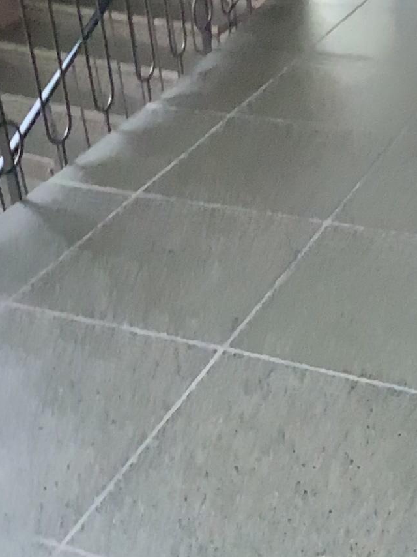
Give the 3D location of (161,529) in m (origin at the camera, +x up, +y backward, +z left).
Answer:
(-0.49, -2.11, 0.09)

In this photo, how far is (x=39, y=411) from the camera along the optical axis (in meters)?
2.49

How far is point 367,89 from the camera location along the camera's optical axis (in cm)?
390

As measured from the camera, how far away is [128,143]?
373cm

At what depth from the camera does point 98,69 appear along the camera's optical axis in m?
4.48

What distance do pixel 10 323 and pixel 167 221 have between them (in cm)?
63

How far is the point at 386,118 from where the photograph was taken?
12.0 ft

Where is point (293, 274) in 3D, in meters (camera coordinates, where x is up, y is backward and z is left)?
(0.01, -2.85, -0.23)

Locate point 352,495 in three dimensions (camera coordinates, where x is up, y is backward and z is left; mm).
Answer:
(-432, -2124, -291)

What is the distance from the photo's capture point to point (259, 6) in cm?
478

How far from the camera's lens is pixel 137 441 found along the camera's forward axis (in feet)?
7.72

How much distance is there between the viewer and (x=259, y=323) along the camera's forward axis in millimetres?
2672

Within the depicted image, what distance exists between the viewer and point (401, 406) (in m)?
2.33
